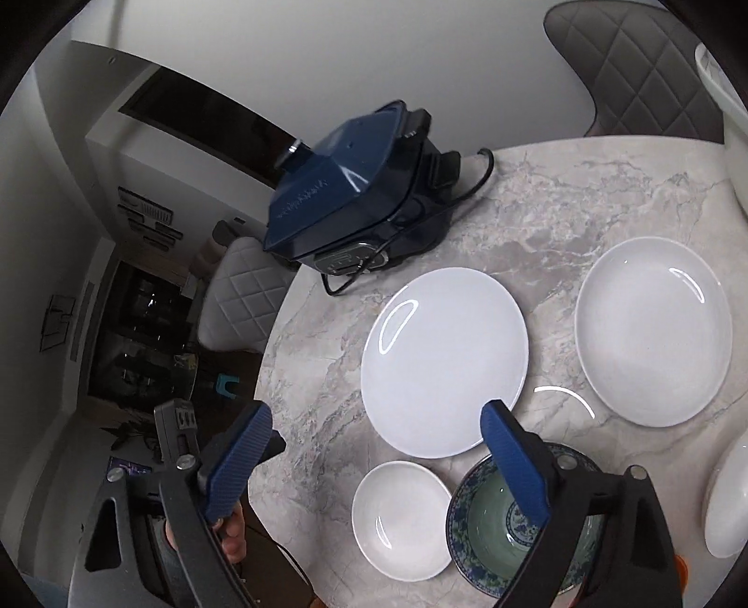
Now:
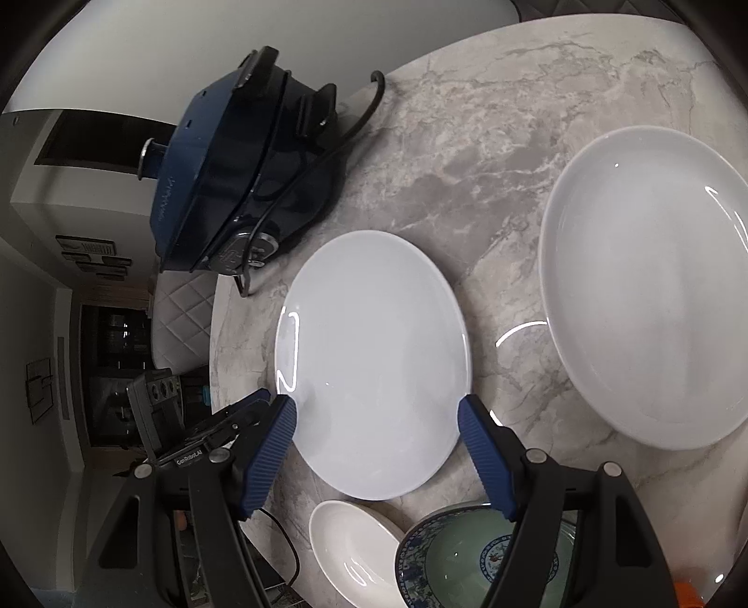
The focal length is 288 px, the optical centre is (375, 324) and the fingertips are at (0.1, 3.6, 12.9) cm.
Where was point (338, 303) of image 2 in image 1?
[433, 315]
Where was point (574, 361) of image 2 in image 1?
[590, 372]
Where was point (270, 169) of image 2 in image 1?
[407, 205]
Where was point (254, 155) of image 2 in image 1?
[400, 191]
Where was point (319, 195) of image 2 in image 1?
[429, 233]
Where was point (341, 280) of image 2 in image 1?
[439, 299]
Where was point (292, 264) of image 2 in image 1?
[390, 279]
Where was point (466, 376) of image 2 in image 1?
[521, 372]
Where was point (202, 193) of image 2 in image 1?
[349, 205]
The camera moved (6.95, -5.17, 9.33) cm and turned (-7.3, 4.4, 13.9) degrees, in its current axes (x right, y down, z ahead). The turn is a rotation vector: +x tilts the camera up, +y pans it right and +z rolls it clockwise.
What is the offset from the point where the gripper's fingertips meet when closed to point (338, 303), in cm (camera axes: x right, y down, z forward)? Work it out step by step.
Match in image 1: (433, 315)
Lens distortion: small
Without the rotation = (433, 315) rotated by (7.3, -4.4, -13.9) degrees = (403, 267)
Parallax in x = 403 - 338 = 65 px
Pixels from centre = 403 - 375 = 28 px
Depth = (focal length × move right - pixels from centre × move ahead) / parallax = (288 × 6.95 - 28 × 9.33) / 65 = (2001.6 - 261.24) / 65 = 1740.36 / 65 = 26.8 cm
Right of the camera = (x - centre x) × depth / focal length = (338 - 375) × 26.8 / 288 = -3.4 cm
Down from the camera = (y - centre y) × depth / focal length = (303 - 324) × 26.8 / 288 = -2.0 cm
From the fingertips = (right, down, depth) - fingertips = (-3.4, -2.0, 26.8) - (0.1, 3.6, 12.9) = (-3.5, -5.6, 13.9) cm
Between the fingers? no
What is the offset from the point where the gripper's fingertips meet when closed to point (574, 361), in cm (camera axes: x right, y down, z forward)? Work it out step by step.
Match in image 1: (590, 372)
Lens distortion: too large to triangulate
Estimated depth ≈ 12.9 cm
Right of the camera ≈ 10.9 cm
Down from the camera ≈ 2.0 cm
From the fingertips = (right, down, depth) - fingertips = (10.9, 2.0, 12.9) - (0.1, 3.6, 12.9) = (10.8, -1.6, 0.0) cm
Between the fingers? no
